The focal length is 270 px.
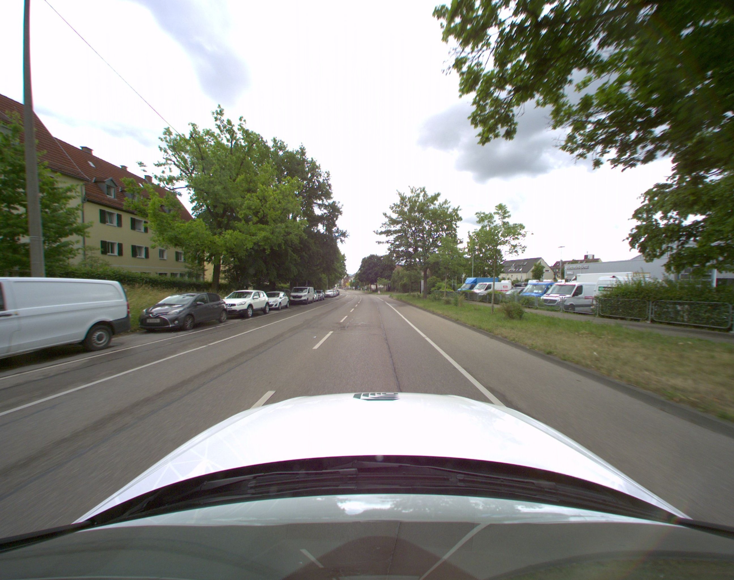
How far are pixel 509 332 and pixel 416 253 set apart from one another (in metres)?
19.0

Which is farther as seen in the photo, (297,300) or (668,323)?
(297,300)

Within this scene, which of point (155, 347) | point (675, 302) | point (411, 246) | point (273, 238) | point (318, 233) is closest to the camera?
point (155, 347)

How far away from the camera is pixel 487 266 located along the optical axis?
46.6 metres

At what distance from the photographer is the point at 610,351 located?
5.63 metres

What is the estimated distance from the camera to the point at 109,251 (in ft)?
88.8

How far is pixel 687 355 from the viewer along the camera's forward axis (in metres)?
5.01

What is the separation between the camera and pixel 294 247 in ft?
112

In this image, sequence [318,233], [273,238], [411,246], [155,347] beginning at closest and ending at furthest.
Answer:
1. [155,347]
2. [273,238]
3. [411,246]
4. [318,233]

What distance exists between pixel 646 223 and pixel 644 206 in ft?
3.20

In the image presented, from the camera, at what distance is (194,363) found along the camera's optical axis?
595cm

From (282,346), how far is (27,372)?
15.8ft

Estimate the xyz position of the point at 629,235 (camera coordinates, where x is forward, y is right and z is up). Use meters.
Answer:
(10.39, 9.72, 1.98)

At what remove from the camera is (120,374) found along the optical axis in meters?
5.13

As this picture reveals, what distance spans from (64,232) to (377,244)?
25.2 meters

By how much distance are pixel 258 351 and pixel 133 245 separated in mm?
32633

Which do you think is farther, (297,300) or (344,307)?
(297,300)

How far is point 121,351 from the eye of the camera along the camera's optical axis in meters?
7.11

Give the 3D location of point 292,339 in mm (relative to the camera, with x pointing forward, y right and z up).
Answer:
(8705, -2521, -1589)

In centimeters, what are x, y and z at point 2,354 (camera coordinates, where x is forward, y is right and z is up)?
(542, -729, -130)

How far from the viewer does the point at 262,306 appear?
17668mm

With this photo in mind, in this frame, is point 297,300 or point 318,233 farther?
point 318,233

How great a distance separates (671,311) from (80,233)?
75.6 feet
